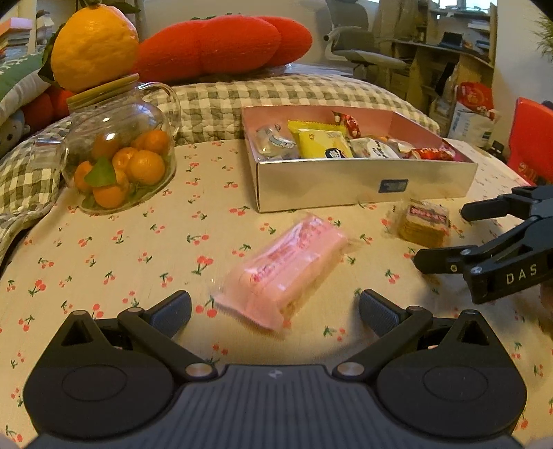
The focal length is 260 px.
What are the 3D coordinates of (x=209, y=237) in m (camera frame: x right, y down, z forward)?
(-0.050, 0.003, 0.196)

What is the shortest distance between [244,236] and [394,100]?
428 mm

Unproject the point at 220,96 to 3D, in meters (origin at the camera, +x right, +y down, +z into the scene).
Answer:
(-0.079, -0.204, 0.336)

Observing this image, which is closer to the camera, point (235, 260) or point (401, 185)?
point (235, 260)

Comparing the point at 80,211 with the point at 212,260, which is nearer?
the point at 212,260

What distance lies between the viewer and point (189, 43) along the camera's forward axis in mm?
298

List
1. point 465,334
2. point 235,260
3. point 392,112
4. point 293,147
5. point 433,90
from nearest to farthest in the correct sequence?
point 465,334 < point 235,260 < point 293,147 < point 392,112 < point 433,90

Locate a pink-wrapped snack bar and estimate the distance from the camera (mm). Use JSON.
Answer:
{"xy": [286, 272], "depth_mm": 137}

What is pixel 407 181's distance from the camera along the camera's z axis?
0.217m

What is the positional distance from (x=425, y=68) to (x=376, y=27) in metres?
0.575

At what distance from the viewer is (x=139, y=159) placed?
0.231m

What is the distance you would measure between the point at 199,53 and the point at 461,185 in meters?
0.405

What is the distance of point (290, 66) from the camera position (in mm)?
534

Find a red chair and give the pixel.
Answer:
(532, 137)

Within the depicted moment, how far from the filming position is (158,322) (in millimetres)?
100

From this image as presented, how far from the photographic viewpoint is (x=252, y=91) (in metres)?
0.350

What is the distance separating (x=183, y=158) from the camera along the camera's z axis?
12.00 inches

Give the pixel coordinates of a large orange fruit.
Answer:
(92, 42)

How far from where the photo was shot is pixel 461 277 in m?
0.158

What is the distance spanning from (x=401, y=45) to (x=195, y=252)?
2.621m
